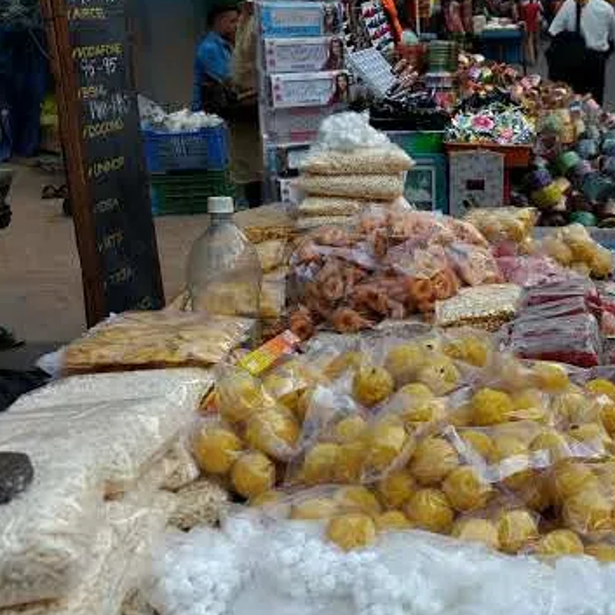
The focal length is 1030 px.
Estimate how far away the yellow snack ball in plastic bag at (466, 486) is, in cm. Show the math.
Edge pixels: (441, 488), (490, 488)
Actual size ≈ 9.3 cm
Size in the image = 490 − 441 = 49 px
Depth = focal length × actual size / size in the image = 1030 × 9.3 / 49 = 195.5 cm
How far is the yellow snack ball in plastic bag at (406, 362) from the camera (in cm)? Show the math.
Edge pixels: (404, 342), (404, 385)
Actual size ≈ 9.7 cm
Size in the image = 385 − 342 = 43 px
Depth = focal length × actual size / size in the image = 1030 × 9.7 / 43 = 232.3 cm
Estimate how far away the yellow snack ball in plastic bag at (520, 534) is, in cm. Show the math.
Edge pixels: (518, 508), (518, 553)
Actual size ≈ 8.1 cm
Size in the image = 553 − 508 = 45 px
Depth = focal length × actual size / size in the image = 1030 × 8.1 / 45 = 185.4 cm
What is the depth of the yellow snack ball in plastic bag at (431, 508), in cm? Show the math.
Edge pixels: (402, 510), (453, 510)
Actual size ≈ 9.4 cm
Size in the image = 453 − 402 = 51 px
Depth = focal length × actual size / size in the image = 1030 × 9.4 / 51 = 189.8 cm
